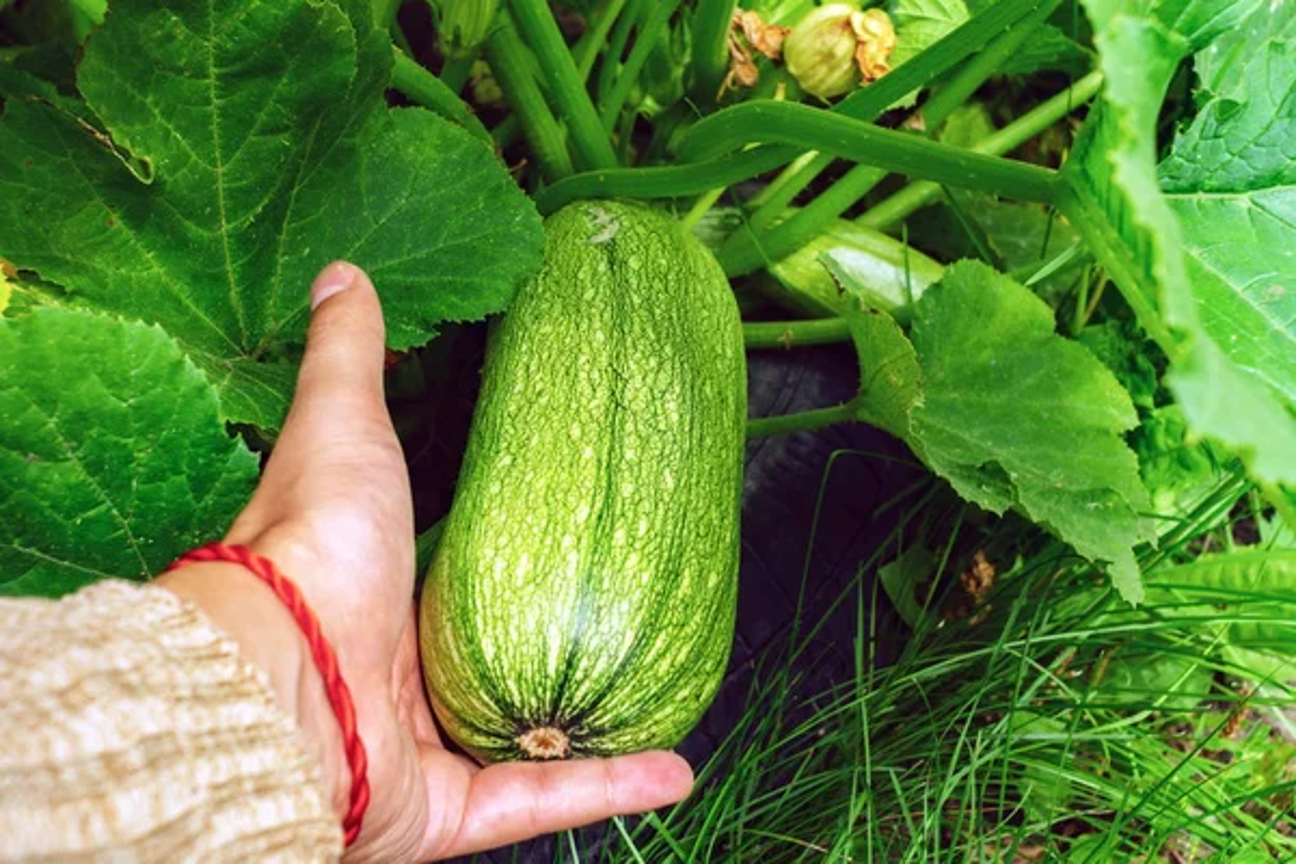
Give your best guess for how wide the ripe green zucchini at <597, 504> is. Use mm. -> 76
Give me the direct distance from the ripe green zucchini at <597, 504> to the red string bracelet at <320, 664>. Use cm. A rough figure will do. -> 11
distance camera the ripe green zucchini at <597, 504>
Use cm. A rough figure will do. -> 52
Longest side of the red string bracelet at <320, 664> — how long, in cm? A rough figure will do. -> 7
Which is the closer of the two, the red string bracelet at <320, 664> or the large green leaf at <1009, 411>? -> red string bracelet
